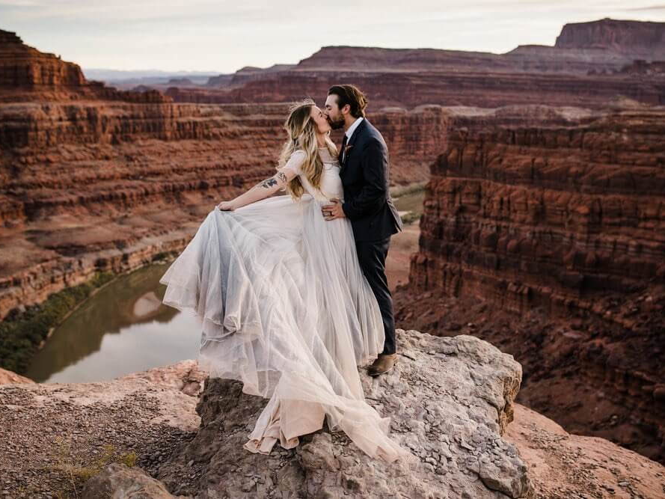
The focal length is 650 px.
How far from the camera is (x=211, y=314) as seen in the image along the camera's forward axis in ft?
16.4

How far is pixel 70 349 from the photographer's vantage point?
21.4m

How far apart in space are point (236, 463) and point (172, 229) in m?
31.9

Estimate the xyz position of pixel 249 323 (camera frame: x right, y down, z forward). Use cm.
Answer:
(-62, 55, 483)

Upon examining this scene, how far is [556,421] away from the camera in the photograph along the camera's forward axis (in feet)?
44.5

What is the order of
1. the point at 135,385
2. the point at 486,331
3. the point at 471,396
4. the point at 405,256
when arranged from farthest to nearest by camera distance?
the point at 405,256
the point at 486,331
the point at 135,385
the point at 471,396

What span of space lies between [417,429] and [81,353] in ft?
60.0

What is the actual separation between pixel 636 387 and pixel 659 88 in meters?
65.1

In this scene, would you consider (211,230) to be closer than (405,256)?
Yes

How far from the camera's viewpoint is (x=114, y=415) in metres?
6.90

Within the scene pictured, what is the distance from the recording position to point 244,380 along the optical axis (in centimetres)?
476

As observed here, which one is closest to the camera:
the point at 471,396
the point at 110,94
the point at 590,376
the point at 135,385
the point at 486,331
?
the point at 471,396

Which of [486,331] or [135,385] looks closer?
[135,385]

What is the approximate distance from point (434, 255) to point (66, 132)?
25990 mm

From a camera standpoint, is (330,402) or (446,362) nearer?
(330,402)

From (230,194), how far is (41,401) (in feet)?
120

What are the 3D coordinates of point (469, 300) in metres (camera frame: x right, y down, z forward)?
(4.03, 1.50, 19.16)

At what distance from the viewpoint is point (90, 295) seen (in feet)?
88.6

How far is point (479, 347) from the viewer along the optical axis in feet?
23.1

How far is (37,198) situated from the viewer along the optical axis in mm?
32909

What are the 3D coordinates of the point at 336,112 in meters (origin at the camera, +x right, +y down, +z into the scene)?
(0.04, -1.11, 5.25)

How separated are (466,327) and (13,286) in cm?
1732

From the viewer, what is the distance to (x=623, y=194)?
52.3 feet
